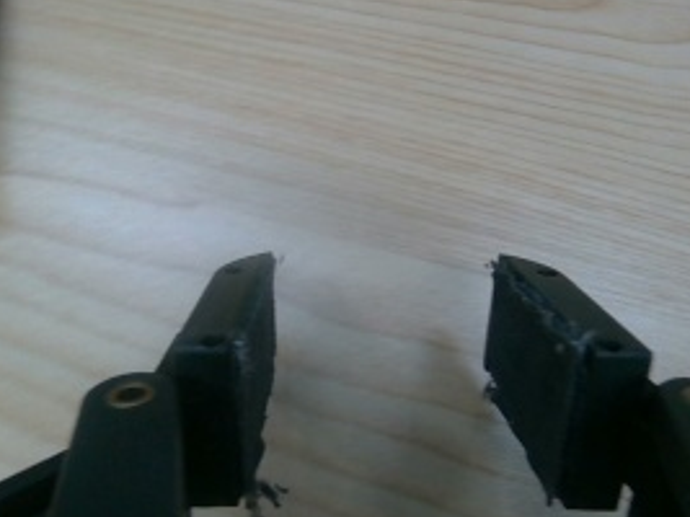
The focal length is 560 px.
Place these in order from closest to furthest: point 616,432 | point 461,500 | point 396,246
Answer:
point 616,432, point 461,500, point 396,246

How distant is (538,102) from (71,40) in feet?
0.410

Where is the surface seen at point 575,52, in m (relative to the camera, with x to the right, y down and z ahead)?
(0.062, -0.056, 0.155)

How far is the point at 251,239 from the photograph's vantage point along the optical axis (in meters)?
0.127

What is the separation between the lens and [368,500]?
0.341 ft

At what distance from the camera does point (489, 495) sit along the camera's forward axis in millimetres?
105

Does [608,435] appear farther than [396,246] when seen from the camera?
No

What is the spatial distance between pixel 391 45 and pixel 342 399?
0.316 ft

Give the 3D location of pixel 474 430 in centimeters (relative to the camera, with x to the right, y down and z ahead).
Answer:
(2.5, 3.4, 11.1)

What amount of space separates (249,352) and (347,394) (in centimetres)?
4.3

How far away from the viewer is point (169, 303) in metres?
0.119

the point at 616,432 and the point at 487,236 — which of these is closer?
the point at 616,432

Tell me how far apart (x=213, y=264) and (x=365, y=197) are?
1.51 inches

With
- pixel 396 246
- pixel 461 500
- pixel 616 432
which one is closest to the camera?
pixel 616 432

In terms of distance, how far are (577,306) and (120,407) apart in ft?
0.201

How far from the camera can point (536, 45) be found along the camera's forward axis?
15.6 centimetres

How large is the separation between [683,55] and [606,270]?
7.3 cm

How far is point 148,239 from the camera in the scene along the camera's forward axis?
0.125 metres

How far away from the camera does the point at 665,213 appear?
0.134m

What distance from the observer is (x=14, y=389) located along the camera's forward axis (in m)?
0.109

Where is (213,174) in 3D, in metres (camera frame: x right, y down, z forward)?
(-0.031, -0.020, 0.134)

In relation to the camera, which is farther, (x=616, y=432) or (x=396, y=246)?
(x=396, y=246)

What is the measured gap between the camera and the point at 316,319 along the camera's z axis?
119 mm
